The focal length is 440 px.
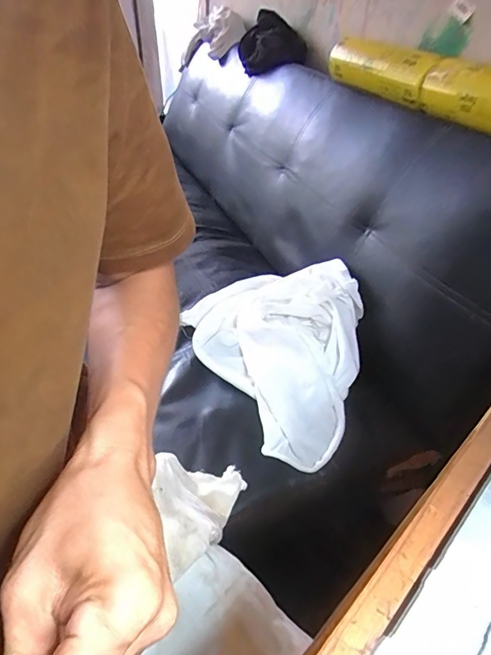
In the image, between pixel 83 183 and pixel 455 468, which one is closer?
pixel 455 468

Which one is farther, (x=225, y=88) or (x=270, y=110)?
(x=225, y=88)

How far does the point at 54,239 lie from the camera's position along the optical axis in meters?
0.246

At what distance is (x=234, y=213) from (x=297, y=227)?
13.48 inches

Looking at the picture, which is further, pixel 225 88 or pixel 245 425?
pixel 225 88

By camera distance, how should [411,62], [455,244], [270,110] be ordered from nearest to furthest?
[455,244], [411,62], [270,110]

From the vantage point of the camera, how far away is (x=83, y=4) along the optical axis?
218 mm

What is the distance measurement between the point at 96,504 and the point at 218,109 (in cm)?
167.6

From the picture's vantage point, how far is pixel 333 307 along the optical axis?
859mm

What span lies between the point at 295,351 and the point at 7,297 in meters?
0.568

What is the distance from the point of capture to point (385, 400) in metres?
0.768

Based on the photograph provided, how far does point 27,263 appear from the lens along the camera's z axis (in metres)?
0.238

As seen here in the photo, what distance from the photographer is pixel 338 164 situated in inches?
38.93

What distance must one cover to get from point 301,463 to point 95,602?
20.65 inches

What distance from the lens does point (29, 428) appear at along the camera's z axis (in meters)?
0.271

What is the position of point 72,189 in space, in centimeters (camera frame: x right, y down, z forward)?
(-9.5, -7.6, 24.4)

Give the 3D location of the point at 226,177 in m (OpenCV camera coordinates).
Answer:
(-0.060, -0.481, 1.417)

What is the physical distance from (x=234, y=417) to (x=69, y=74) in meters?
0.584

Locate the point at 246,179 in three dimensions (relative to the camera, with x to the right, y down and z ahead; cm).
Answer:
(0.3, -44.7, 133.2)

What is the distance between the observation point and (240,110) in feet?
4.731

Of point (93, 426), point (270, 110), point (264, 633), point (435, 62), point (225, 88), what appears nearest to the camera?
point (93, 426)

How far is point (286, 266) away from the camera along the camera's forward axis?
1120mm

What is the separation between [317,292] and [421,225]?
8.99 inches
